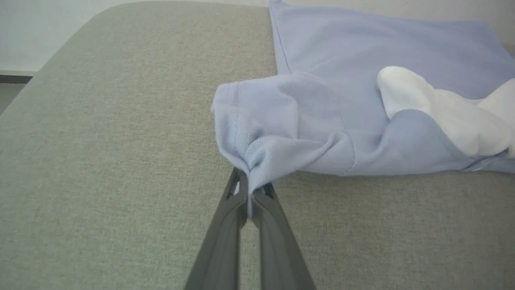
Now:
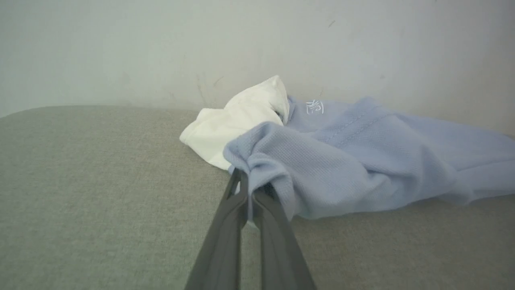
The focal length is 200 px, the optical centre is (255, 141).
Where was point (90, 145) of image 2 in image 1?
[179, 18]
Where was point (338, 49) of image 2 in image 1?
out of view
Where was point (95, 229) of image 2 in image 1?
[198, 53]
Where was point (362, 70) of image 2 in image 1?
out of view
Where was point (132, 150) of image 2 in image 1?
[208, 21]
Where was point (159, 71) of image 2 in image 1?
out of view
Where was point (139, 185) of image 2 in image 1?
[217, 37]
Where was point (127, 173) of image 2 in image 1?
[209, 31]
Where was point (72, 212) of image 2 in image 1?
[181, 46]
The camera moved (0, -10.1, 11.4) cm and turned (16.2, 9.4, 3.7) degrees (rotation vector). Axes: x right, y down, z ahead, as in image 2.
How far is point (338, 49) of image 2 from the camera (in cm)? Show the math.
Match in image 1: out of view, so can't triangulate
Depth by eye ≈ 38.6 cm
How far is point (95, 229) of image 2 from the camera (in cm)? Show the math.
Match in image 1: (198, 53)
Lens distortion: small
With the camera's turn undone = (198, 53) rotated by (-16.2, -9.4, -3.7) degrees = (163, 116)
Shift in y = 116 − 229 = -113 px
Pixels from centre = 116 − 141 = -25 px
Depth = (focal length × move down − pixels from centre × move ahead) / shift = (200 × (-10.1) − (-25) × 11.4) / (-113) = (-2020 − (-285)) / (-113) = -1735 / (-113) = 15.4 cm
